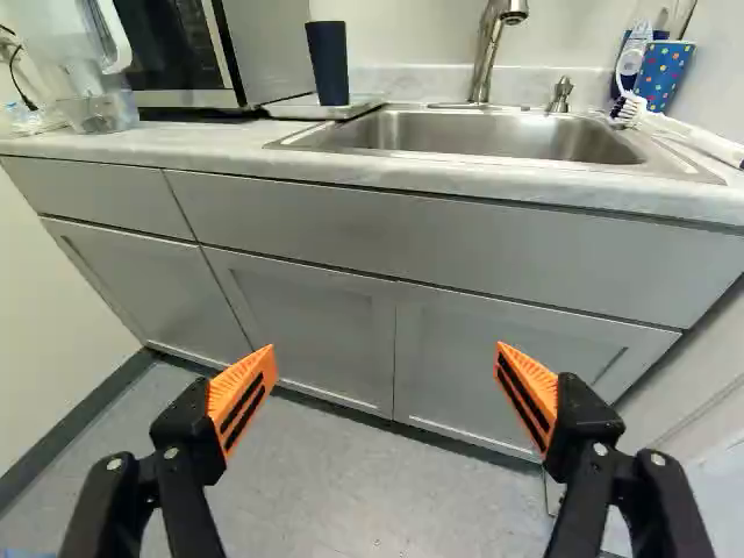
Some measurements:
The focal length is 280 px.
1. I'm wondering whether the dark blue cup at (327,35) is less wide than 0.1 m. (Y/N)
Y.
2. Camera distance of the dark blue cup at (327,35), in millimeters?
It's 529 mm away.
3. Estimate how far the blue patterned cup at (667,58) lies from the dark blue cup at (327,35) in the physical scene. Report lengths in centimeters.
Around 67.1 cm.
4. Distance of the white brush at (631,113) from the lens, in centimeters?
49.8 cm or so.
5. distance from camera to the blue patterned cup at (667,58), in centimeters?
Estimated at 51.4 cm.
